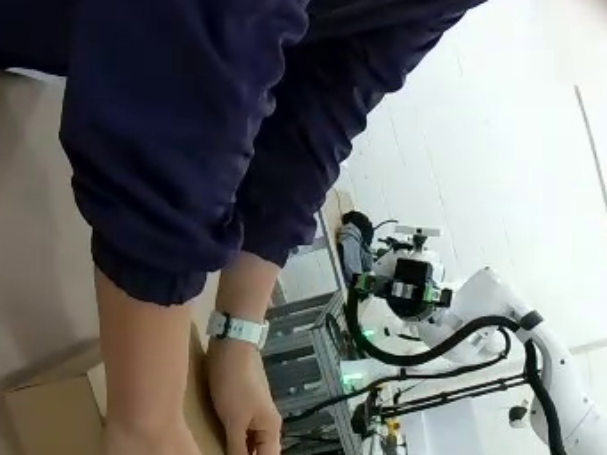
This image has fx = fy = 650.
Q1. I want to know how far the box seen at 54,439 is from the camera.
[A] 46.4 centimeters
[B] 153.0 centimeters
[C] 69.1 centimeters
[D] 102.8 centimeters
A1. [A]

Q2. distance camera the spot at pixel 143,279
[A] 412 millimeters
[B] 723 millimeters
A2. [A]

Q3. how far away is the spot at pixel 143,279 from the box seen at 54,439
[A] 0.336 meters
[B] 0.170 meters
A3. [B]

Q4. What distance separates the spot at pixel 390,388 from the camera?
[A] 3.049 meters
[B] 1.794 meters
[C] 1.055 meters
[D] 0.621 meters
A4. [A]

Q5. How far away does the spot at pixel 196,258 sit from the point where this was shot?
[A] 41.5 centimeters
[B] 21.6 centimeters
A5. [A]

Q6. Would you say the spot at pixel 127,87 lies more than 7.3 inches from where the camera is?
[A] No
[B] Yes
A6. [B]

